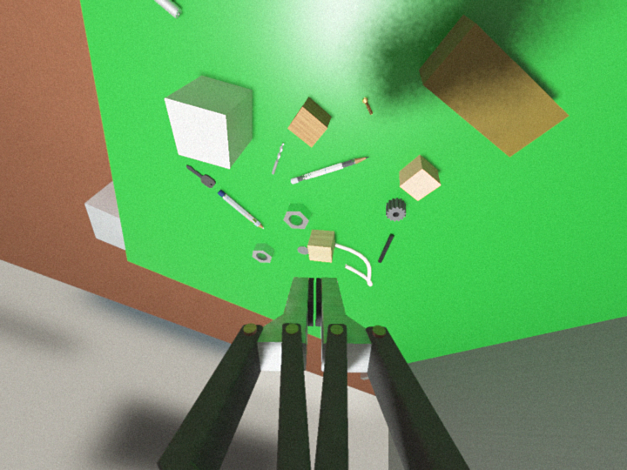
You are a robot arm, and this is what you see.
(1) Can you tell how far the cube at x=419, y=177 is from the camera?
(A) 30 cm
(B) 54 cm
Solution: (A) 30 cm
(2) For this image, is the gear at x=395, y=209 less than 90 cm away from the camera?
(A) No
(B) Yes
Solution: (B) Yes
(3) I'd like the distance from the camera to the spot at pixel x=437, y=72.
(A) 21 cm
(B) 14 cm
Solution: (A) 21 cm
